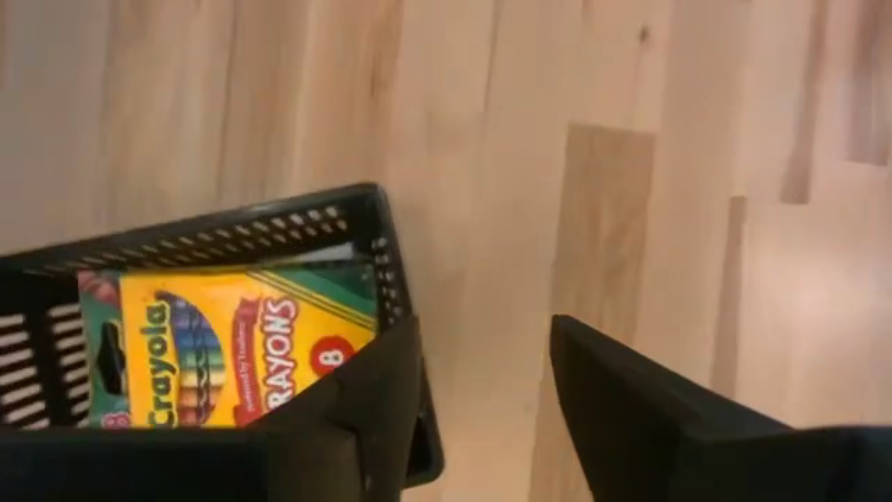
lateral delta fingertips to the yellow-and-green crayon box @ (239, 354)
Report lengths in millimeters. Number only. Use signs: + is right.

-93

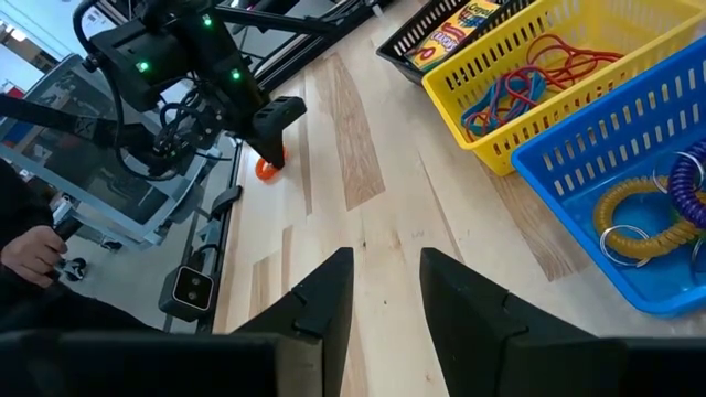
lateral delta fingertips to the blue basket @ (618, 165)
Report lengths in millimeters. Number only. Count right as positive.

+158

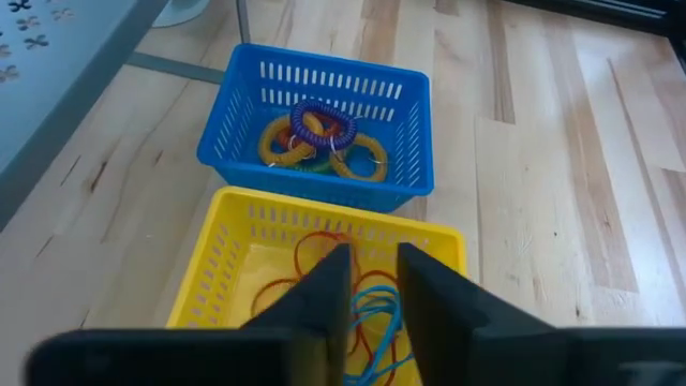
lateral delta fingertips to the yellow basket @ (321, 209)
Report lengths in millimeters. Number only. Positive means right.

-25

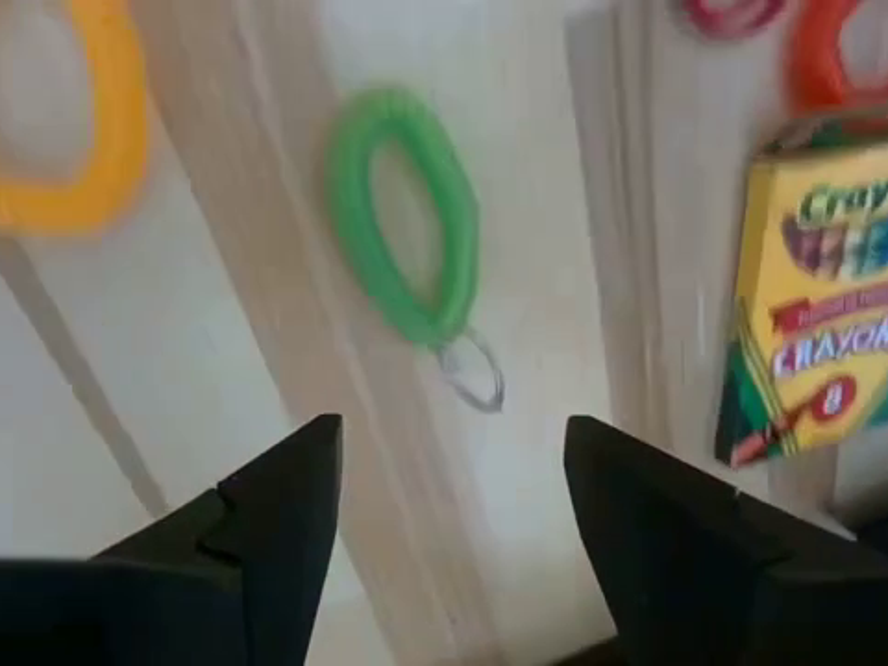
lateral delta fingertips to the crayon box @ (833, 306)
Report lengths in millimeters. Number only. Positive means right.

+116

